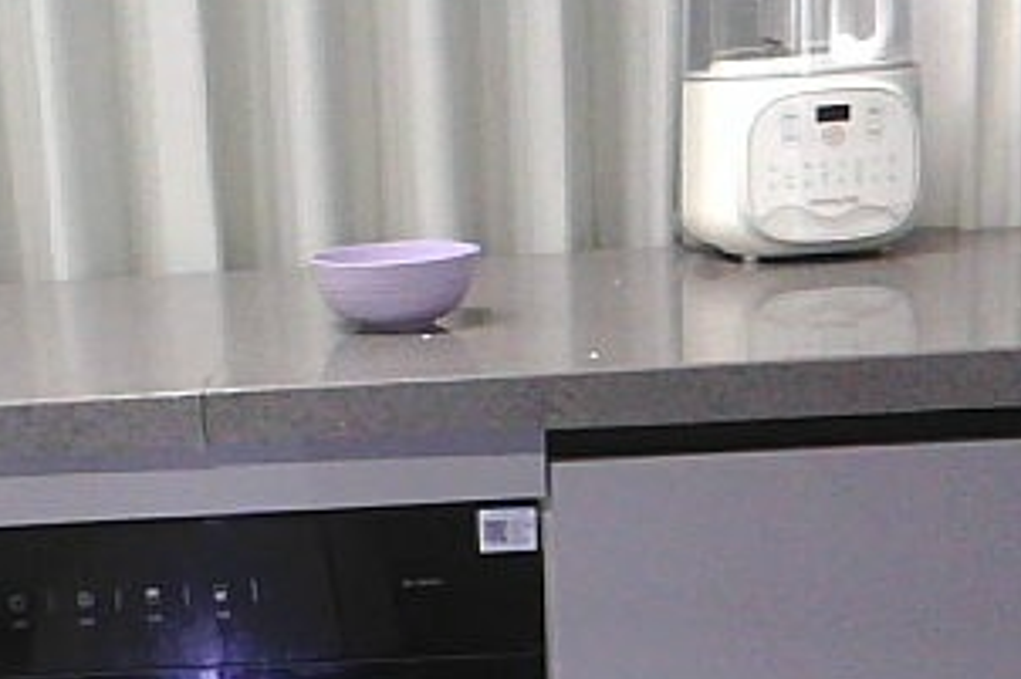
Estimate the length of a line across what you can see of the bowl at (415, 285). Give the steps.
Physical size ≈ 11.3 cm
Edge pixels: (319, 285), (468, 285)
Size in the image = 468 - 319 = 149 px
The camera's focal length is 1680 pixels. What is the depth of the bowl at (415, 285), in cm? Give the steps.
Depth = focal length × physical size / size in the image = 1680 × 11.3 / 149 = 127.4 cm
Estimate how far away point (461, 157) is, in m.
1.704
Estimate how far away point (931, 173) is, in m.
1.663
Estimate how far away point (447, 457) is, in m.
1.123
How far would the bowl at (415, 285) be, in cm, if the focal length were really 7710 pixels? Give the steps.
Depth = focal length × physical size / size in the image = 7710 × 11.3 / 149 = 584.7 cm
